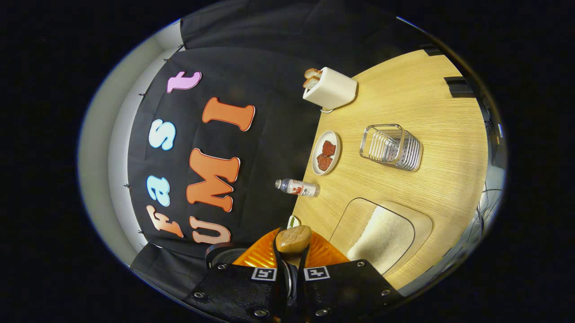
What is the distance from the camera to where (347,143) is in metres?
0.522

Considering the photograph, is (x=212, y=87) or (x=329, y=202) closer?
(x=329, y=202)

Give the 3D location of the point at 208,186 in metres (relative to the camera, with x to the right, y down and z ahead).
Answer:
(-0.473, 0.145, 0.744)

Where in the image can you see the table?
[426, 89]

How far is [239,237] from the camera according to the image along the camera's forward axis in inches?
34.09

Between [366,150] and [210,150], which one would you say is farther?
[210,150]

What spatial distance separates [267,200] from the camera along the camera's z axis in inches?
33.74

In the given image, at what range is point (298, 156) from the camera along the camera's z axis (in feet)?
2.806

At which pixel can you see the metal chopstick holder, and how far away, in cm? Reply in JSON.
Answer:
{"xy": [390, 147], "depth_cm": 30.0}

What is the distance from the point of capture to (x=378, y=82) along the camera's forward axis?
0.363m

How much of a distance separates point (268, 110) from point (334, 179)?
0.564 m

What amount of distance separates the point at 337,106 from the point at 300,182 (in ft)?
1.330

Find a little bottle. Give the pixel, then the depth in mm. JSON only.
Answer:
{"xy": [298, 187], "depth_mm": 582}

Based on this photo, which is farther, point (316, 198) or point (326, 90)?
point (316, 198)

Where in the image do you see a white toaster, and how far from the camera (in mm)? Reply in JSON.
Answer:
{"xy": [330, 87], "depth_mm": 427}

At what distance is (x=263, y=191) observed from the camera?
84.2cm

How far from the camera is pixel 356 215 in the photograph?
1.236 ft

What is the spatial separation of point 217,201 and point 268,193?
323mm

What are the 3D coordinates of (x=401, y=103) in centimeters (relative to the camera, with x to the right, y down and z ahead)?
(31.7, -19.6, 27.4)

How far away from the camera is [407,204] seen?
0.225m

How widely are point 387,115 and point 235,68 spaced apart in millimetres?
870

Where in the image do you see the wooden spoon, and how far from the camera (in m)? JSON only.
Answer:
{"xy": [294, 238], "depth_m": 0.090}
